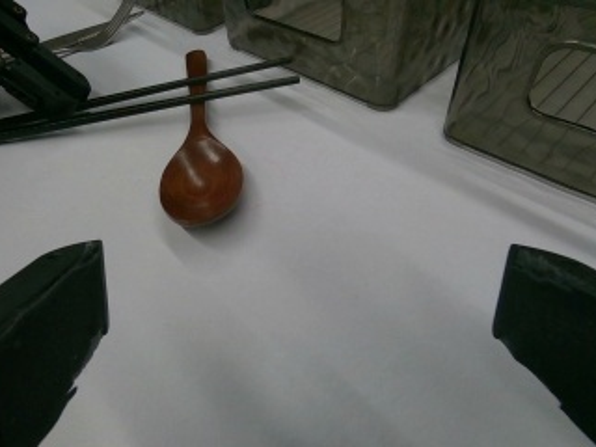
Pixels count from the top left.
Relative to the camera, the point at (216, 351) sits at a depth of 14.9 centimeters.
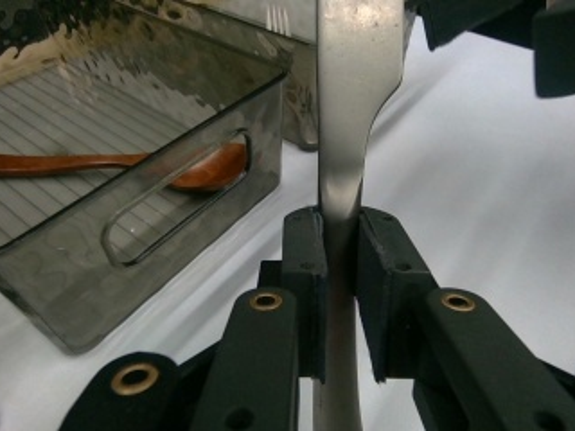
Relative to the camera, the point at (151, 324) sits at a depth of 18.8 centimeters.
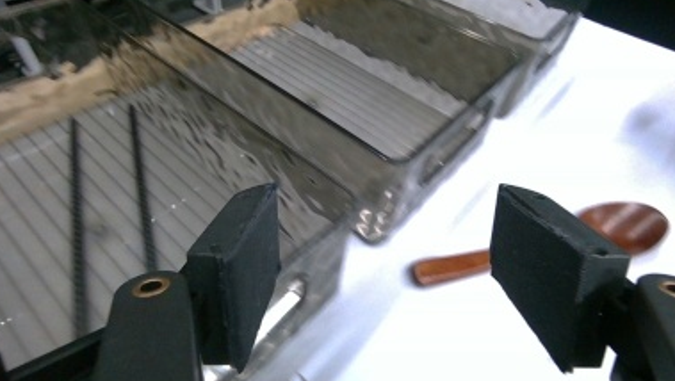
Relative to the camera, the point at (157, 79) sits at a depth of 24.6 centimeters.
